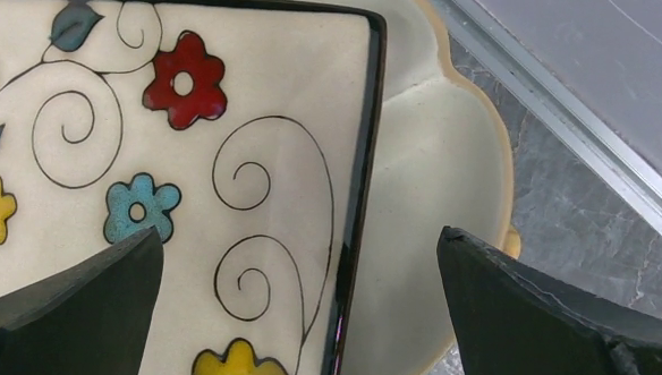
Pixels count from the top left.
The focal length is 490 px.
The depth at point (x=570, y=124) is 29 centimeters.
Looking through the camera, point (x=93, y=91) is about 21 centimeters away.
In this photo, of point (x=392, y=13) and point (x=578, y=290), the one closer to the camera is point (x=578, y=290).
Point (x=315, y=267) sits 18 centimeters from the camera.
The distance from the camera to point (x=91, y=361) is 10 centimeters.
